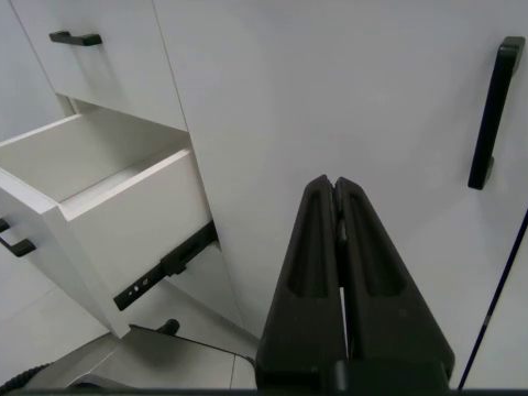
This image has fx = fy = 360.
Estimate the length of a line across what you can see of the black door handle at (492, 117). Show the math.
Real size: about 10.1 cm
Endpoints: (474, 188), (514, 36)
Size in pixels = sqrt((514 - 474)^2 + (188 - 36)^2) = 157 px
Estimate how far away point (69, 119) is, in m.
0.649
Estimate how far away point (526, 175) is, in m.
0.258
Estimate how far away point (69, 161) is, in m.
0.662
